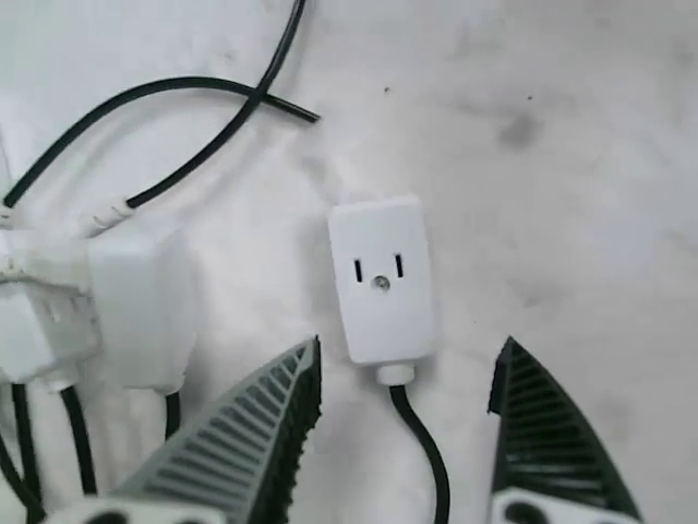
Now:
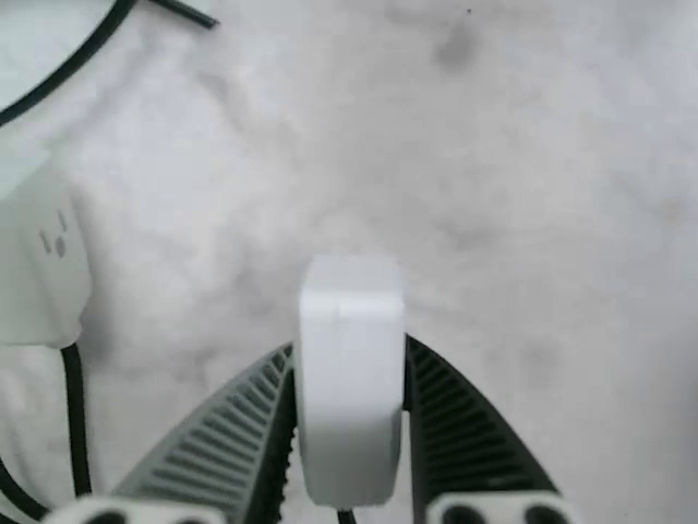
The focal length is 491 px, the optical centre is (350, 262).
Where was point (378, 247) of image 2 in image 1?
[453, 304]
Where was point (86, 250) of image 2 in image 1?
[197, 307]
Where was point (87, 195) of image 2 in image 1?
[202, 260]
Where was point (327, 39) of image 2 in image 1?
[407, 129]
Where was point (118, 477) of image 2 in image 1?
out of view
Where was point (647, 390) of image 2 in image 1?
out of view
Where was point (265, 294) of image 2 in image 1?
[348, 347]
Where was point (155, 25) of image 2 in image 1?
[270, 122]
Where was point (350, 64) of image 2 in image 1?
[426, 148]
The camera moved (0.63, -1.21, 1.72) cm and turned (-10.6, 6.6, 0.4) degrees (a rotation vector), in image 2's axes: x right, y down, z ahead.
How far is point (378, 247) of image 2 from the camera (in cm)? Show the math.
Match in image 1: (453, 304)
Lens distortion: small
Corrected for the turn = (453, 304) rotated by (10.6, -6.6, -0.4) degrees = (395, 212)
Parallax in y = 212 - 247 = -35 px
Pixels from centre = 212 - 262 = -50 px
Depth = (focal length * move down - pixels from centre * move ahead) / parallax = (491 * (-1.21) - (-50) * 1.72) / (-35) = (-594.11 - (-86)) / (-35) = -508.11 / (-35) = 14.5 cm
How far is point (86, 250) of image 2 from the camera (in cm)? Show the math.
Match in image 1: (197, 307)
Lens distortion: small
Corrected for the turn = (197, 307) rotated by (10.6, -6.6, -0.4) degrees = (132, 217)
Parallax in x = 132 - 86 = 46 px
Pixels from centre = 132 - 350 = -218 px
Depth = (focal length * move right - pixels from centre * move ahead) / parallax = (491 * 0.63 - (-218) * 1.72) / 46 = (309.33 - (-374.96)) / 46 = 684.29 / 46 = 14.9 cm
